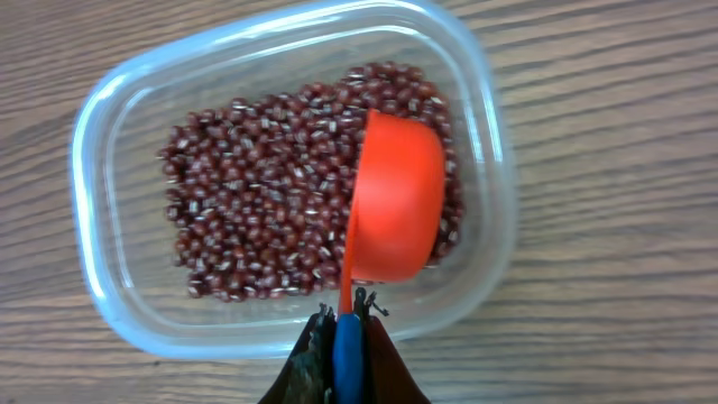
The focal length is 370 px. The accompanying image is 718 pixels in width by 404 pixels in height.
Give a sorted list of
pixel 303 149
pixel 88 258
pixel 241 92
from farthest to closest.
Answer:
pixel 241 92 > pixel 303 149 > pixel 88 258

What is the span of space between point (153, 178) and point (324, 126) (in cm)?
11.9

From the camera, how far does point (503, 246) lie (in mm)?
178

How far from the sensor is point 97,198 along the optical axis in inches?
5.52

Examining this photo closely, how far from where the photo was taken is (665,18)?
16.9 centimetres

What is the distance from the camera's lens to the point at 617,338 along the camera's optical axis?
0.170 m

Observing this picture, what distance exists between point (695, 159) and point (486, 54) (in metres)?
0.107

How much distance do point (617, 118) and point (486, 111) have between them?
101 mm

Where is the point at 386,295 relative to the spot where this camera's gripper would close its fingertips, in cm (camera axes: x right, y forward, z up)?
(1.6, 9.5, -1.5)

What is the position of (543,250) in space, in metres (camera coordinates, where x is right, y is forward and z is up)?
(0.091, 0.177, -0.025)

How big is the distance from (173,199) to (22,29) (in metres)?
0.183

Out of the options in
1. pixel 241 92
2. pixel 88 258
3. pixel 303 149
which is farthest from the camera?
pixel 241 92

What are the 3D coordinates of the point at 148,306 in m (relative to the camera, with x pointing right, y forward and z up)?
(-0.123, 0.215, -0.063)

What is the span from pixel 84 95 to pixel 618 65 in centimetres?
30.0

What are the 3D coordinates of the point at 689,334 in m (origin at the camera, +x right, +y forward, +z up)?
(0.152, 0.165, -0.062)

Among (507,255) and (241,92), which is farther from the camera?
(241,92)

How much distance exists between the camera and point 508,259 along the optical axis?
0.589 ft

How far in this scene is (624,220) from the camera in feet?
0.561

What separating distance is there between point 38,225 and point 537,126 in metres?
0.300

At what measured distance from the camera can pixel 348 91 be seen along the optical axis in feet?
0.520

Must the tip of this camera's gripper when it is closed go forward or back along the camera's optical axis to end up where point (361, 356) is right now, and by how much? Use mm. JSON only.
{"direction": "back", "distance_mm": 22}

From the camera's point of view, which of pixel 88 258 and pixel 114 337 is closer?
pixel 88 258

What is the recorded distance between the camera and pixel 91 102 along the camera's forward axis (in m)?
0.136

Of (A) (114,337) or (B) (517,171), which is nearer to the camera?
(B) (517,171)

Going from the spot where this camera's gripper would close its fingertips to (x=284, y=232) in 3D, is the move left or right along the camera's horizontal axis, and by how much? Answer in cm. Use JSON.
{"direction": "left", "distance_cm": 3.3}

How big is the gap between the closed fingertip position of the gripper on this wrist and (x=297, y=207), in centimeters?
8.3

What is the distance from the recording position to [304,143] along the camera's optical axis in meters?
0.166
